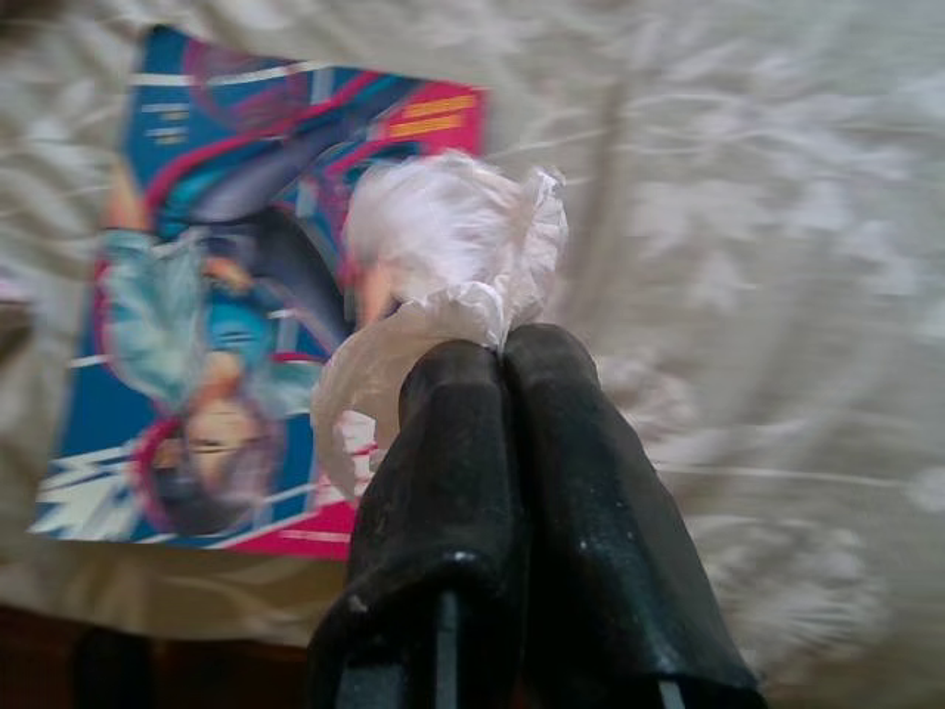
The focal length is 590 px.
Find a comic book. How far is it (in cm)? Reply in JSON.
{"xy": [228, 291], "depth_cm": 24.3}
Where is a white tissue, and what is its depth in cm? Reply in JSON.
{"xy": [470, 240], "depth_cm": 12.3}
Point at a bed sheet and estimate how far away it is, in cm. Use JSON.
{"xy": [746, 146], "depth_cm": 29.0}
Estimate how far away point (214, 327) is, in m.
0.240
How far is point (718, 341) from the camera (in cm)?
26.9
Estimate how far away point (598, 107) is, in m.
0.288
